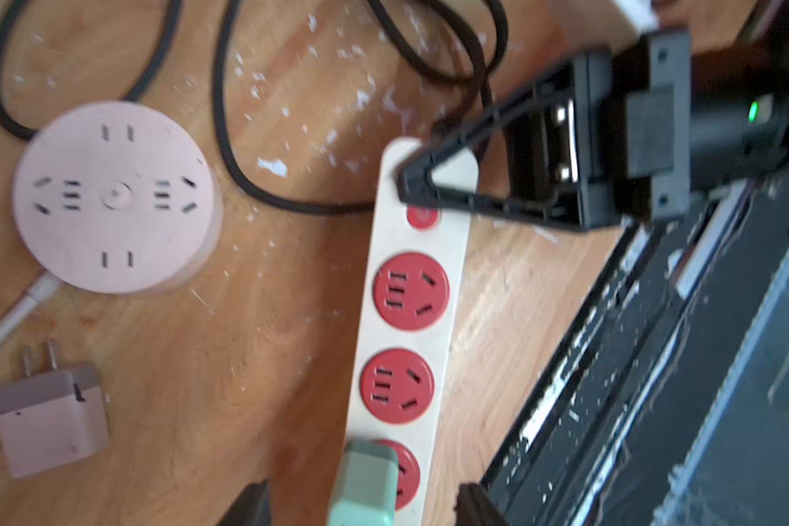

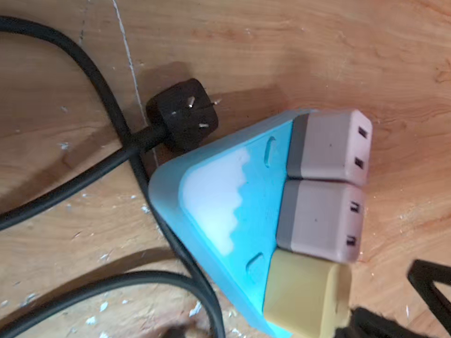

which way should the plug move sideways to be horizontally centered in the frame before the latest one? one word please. right
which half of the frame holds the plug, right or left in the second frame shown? right
